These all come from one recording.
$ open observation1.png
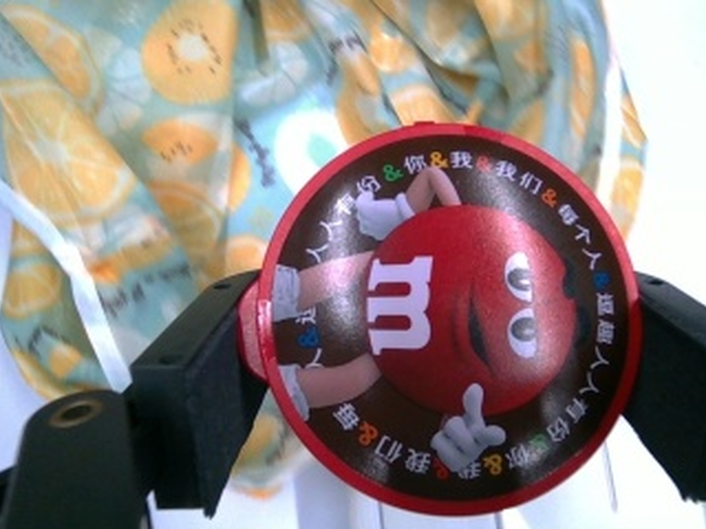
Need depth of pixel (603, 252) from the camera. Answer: 0.078 meters
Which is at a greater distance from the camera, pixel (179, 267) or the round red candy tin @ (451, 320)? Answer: pixel (179, 267)
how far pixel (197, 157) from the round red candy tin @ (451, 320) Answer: 0.166 meters
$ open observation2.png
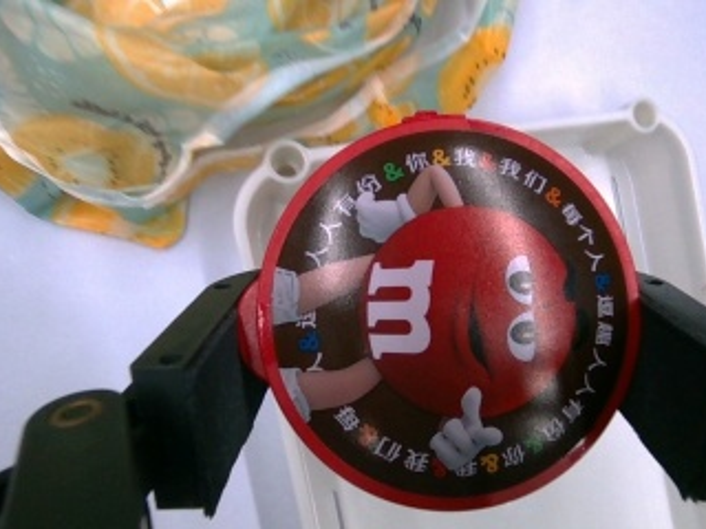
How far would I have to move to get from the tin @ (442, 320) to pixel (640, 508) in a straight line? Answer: 0.242 meters
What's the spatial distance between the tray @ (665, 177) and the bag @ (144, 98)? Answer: 0.228 meters
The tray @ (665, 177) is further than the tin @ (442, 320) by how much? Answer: 0.145 meters
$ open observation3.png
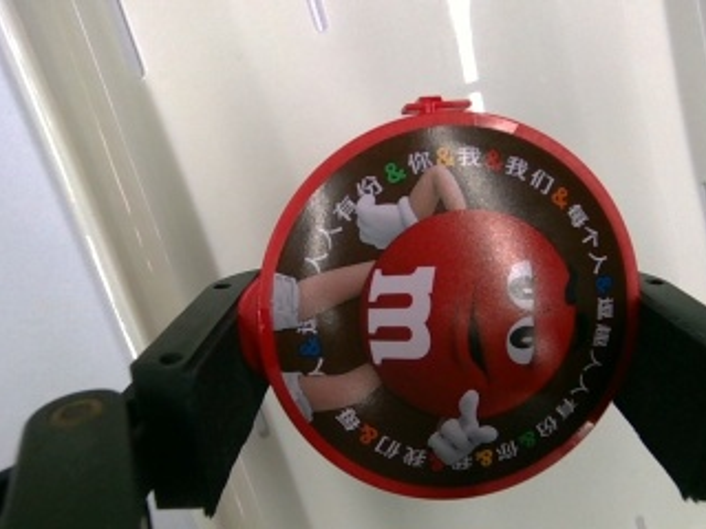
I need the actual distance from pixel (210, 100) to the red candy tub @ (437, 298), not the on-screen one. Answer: 0.106 meters
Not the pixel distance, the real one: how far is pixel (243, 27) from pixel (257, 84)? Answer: 0.016 meters
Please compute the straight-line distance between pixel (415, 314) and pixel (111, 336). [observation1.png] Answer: 0.125 meters
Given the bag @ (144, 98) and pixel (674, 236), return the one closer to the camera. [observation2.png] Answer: the bag @ (144, 98)
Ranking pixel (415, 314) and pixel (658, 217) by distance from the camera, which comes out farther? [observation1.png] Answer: pixel (658, 217)
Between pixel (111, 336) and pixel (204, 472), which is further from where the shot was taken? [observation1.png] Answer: pixel (111, 336)
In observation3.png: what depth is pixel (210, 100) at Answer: 0.142 meters
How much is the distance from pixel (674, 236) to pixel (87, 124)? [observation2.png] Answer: 0.256 meters
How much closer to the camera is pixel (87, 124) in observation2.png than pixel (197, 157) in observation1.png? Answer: 0.041 meters
